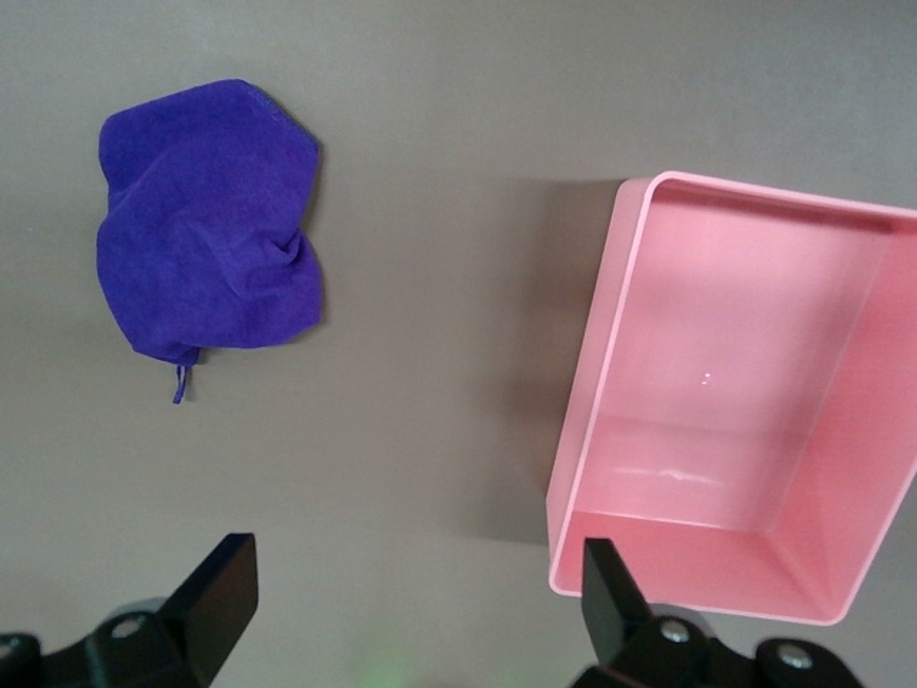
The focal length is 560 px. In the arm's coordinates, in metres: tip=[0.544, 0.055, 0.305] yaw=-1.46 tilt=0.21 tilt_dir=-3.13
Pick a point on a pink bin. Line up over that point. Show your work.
Pink bin: at (601, 371)
Going straight down, the gripper lands at: (451, 301)
Offset right in the picture ≈ 0.101 m
Offset up in the picture ≈ -0.026 m
Picture right, in the arm's axes = (cos(yaw), sin(yaw)) = (cos(-1.46), sin(-1.46)) = (0.111, -0.994)
Picture up, in the arm's axes = (-sin(yaw), cos(yaw)) = (0.994, 0.111)
Move = offset right · picture right + offset up · picture up = 0.101 · (0.111, -0.994) + (-0.026) · (0.994, 0.111) = (-0.015, -0.103) m
New position = tip + move = (0.544, 0.055) + (-0.015, -0.103) = (0.529, -0.048) m
Distance to move = √((-0.015)² + (-0.103)²) = 0.104 m
Already lined up (within 0.02 m)? 0.104 ≥ 0.02, so no
